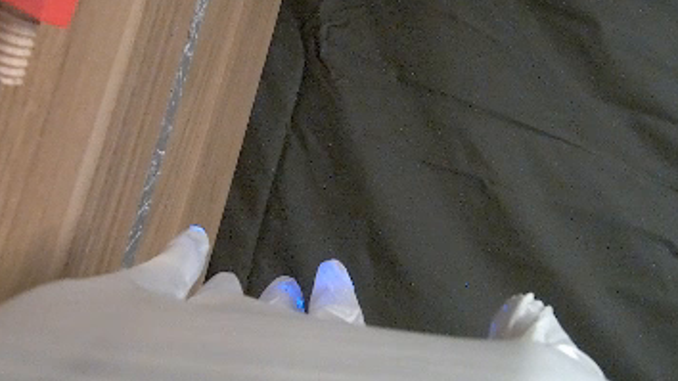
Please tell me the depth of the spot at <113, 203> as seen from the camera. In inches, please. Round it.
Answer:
Around 9 inches.
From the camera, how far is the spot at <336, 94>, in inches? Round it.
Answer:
Around 23 inches.
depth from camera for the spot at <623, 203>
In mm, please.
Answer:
Around 623 millimetres.
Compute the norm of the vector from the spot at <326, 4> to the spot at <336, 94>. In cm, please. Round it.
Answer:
Around 12 centimetres.
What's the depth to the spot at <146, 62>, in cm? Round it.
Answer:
Around 24 centimetres.
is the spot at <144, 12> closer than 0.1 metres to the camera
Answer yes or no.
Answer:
No.
